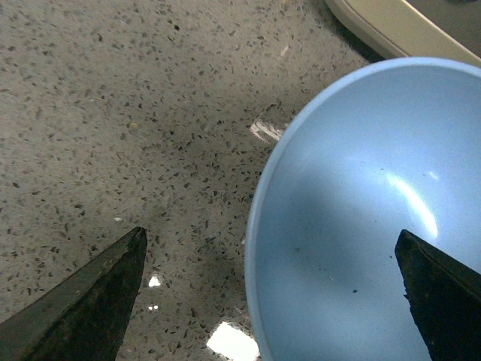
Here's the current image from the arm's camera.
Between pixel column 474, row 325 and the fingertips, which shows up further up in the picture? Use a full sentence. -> The fingertips are further up in the picture.
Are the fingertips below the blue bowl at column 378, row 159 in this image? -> Yes.
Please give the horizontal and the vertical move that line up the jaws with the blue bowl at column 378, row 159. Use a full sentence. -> The horizontal and vertical correction to target the blue bowl is 5.4 cm right and 0.7 cm up.
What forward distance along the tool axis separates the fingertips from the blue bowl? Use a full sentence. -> The remaining forward travel before the fingers are even with the blue bowl is 4.7 cm.
